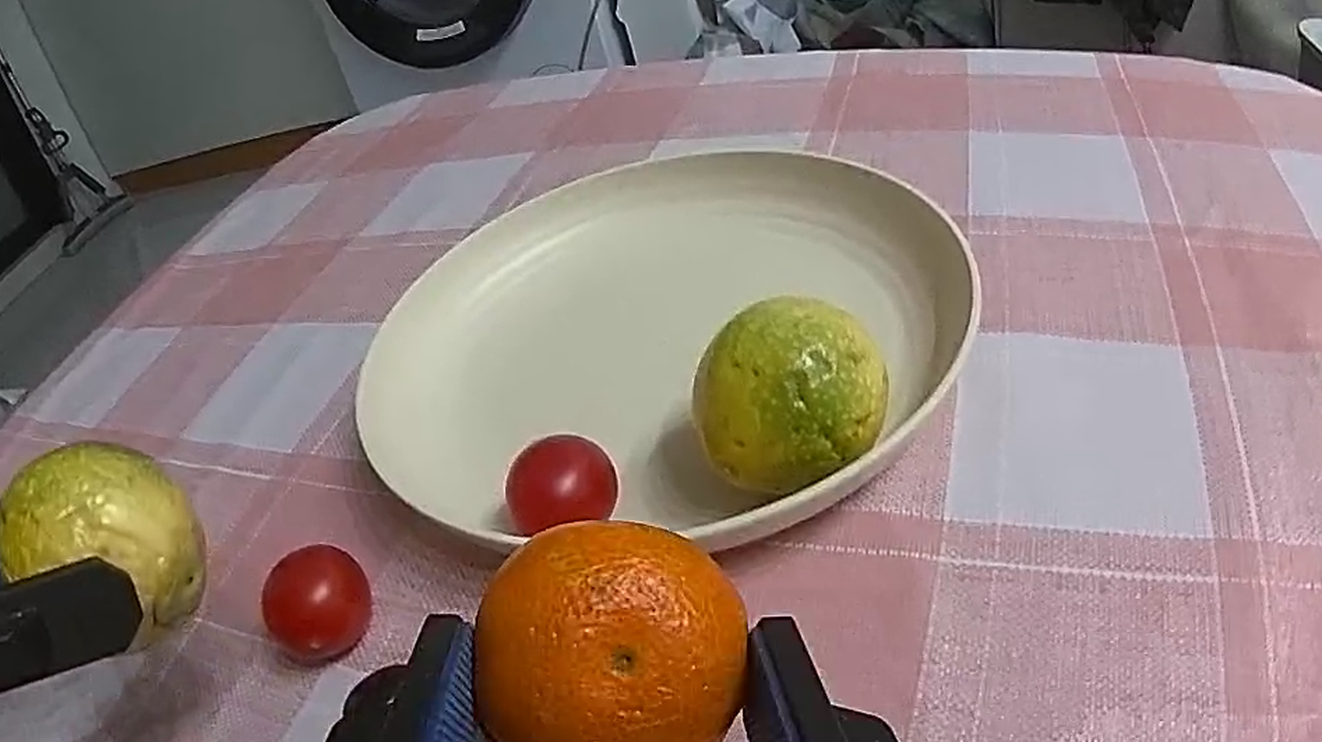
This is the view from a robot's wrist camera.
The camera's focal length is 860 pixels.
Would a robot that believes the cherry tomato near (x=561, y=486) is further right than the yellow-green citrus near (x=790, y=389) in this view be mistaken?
yes
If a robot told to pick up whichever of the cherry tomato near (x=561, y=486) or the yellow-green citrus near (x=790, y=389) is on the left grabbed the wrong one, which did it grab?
the yellow-green citrus
